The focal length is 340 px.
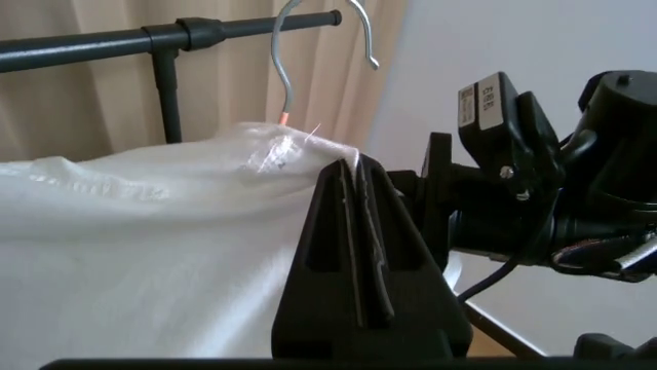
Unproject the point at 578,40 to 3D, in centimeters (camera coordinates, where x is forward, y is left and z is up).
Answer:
(89.3, -69.1, 39.4)

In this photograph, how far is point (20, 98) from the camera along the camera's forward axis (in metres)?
0.46

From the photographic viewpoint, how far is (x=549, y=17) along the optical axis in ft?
2.99

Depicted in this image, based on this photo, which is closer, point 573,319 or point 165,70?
point 165,70

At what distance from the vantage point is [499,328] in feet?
4.54

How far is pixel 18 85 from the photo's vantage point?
1.471ft

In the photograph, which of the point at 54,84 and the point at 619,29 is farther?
the point at 619,29

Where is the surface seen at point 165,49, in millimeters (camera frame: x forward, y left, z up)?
(358, 173, 147)

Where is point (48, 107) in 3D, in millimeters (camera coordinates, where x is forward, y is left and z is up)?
(485, 408, 115)

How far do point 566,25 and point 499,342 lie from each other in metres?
1.23

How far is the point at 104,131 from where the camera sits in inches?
22.03

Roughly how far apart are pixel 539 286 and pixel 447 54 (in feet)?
2.97

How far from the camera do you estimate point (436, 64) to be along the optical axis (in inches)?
44.73

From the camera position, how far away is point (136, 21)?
50.8 centimetres

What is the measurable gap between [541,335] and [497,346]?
0.633ft

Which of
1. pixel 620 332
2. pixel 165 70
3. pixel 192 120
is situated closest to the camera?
pixel 165 70

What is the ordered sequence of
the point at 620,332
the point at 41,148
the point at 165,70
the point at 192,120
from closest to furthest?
1. the point at 165,70
2. the point at 41,148
3. the point at 192,120
4. the point at 620,332

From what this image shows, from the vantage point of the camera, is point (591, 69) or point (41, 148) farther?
point (591, 69)

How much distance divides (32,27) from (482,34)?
108.5cm

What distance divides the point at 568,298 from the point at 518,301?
0.17 metres

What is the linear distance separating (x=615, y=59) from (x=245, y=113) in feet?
3.17

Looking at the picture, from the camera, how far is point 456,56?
1.09 meters

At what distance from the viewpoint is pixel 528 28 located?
948 mm
